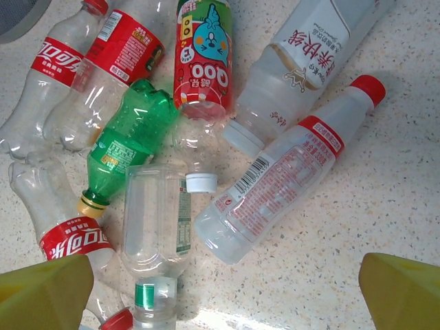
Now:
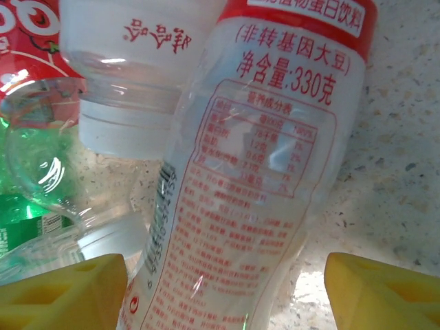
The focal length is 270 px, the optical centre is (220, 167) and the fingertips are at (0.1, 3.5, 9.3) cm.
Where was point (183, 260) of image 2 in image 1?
[259, 192]
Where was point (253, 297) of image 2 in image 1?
[273, 214]
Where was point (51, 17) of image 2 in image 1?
[226, 79]
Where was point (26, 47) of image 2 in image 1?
[215, 88]
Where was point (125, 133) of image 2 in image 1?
[247, 141]
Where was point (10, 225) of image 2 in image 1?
[138, 151]
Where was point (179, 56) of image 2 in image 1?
[280, 127]
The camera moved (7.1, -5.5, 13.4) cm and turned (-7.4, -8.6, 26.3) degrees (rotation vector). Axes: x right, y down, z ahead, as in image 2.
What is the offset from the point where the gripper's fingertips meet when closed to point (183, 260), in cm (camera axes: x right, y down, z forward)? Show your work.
In image 1: (259, 192)
Lens distortion: small
Corrected for the turn = (259, 192) rotated by (7.4, 8.6, -26.3) degrees = (300, 128)
Shift in y = 128 - 260 = -132 px
Pixels from centre = 128 - 167 = -39 px
Depth = (focal length * move down - pixels from centre * move ahead) / shift = (270 * (-5.5) - (-39) * 13.4) / (-132) = (-1485 - (-522.6)) / (-132) = -962.4 / (-132) = 7.3 cm
Right of the camera = (x - centre x) * depth / focal length = (183 - 220) * 7.3 / 270 = -1.0 cm
Down from the camera = (y - centre y) * depth / focal length = (260 - 167) * 7.3 / 270 = 2.5 cm
From the fingertips = (right, down, depth) - fingertips = (-1.0, 2.5, 7.3) - (0.1, 3.5, 9.3) = (-1.1, -1.0, -2.0) cm
If I closed now, would that point be between the fingertips? maybe
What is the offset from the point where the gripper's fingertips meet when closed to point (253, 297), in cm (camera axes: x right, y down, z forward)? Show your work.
In image 1: (273, 214)
Lens distortion: small
Corrected for the turn = (273, 214) rotated by (7.4, 8.6, -26.3) degrees = (323, 142)
Shift in y = 142 - 297 = -155 px
Pixels from centre = 142 - 167 = -25 px
Depth = (focal length * move down - pixels from centre * move ahead) / shift = (270 * (-5.5) - (-25) * 13.4) / (-155) = (-1485 - (-335)) / (-155) = -1150 / (-155) = 7.4 cm
Right of the camera = (x - centre x) * depth / focal length = (253 - 220) * 7.4 / 270 = 0.9 cm
Down from the camera = (y - centre y) * depth / focal length = (297 - 167) * 7.4 / 270 = 3.6 cm
From the fingertips = (right, down, depth) - fingertips = (0.9, 3.6, 7.4) - (0.1, 3.5, 9.3) = (0.8, 0.1, -1.9) cm
If I closed now, would that point be between the fingertips? yes
